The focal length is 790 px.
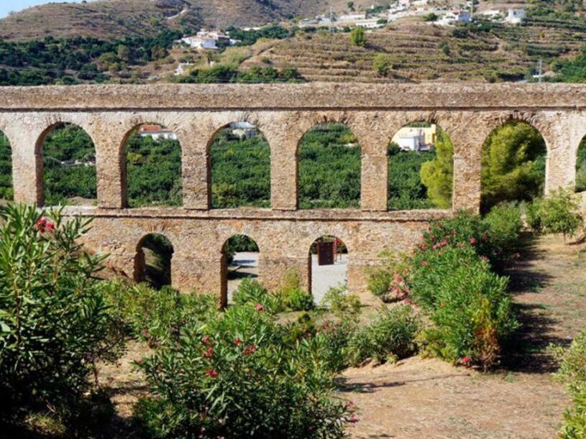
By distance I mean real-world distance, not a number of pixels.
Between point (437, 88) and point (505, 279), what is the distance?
692cm

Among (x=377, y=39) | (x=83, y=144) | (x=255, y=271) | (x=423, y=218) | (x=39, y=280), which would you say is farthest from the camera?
(x=377, y=39)

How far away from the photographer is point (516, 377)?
31.0 feet

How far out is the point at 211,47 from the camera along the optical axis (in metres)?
62.4

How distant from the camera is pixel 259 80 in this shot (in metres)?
42.0

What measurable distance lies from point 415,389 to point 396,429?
1.34m

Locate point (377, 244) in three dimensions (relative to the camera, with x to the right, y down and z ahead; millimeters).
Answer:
(1838, 549, 17228)

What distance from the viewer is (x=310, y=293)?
17.2 m

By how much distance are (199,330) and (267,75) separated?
124 feet

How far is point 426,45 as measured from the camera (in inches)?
1974

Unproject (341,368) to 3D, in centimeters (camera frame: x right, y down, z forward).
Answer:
(58, 180, 950)

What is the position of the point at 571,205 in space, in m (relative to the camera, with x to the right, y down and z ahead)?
(5.78, -0.28, 16.31)

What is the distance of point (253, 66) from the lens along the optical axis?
4589 cm

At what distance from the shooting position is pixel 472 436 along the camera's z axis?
307 inches

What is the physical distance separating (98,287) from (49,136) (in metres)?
36.8

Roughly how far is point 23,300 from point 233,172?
3028 centimetres

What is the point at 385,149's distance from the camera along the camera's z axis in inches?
672

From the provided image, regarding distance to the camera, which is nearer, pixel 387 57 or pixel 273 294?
pixel 273 294

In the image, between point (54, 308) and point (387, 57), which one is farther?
point (387, 57)

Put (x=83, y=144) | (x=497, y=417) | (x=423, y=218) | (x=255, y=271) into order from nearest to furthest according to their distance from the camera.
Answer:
(x=497, y=417) < (x=423, y=218) < (x=255, y=271) < (x=83, y=144)

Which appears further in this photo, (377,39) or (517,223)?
(377,39)

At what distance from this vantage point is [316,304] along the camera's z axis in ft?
55.8

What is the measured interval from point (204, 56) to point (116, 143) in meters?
38.6
